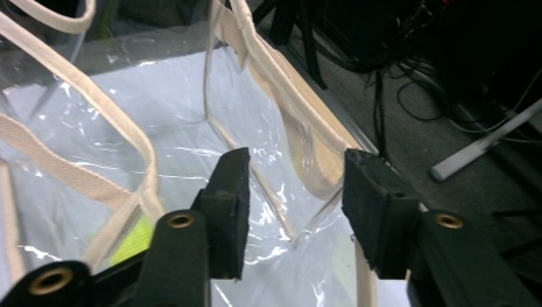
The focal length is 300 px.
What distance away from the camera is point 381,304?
30.9 cm

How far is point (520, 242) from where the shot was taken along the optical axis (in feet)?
3.901

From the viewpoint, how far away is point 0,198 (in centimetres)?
28.4

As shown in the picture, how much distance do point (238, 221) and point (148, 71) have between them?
39.2 centimetres

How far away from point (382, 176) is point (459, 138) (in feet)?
5.367

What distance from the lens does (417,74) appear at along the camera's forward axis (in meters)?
1.661

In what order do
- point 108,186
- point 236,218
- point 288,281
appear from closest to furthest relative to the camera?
point 236,218 < point 108,186 < point 288,281

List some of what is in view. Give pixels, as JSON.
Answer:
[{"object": "bag", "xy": [305, 128]}, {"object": "shuttlecock", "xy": [138, 243]}]

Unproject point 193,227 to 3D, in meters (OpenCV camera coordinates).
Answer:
(-0.017, 0.016, 0.065)

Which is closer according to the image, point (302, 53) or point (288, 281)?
point (288, 281)

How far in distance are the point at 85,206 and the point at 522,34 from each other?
1600mm

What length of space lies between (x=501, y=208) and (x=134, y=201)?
1.564 meters

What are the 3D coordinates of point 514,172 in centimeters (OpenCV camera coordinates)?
(116.2, 9.2, 140.2)

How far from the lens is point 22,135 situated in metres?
0.166

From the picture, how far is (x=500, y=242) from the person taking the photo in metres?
1.170

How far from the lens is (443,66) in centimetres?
158.0

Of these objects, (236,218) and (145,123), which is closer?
(236,218)

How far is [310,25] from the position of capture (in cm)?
136.6
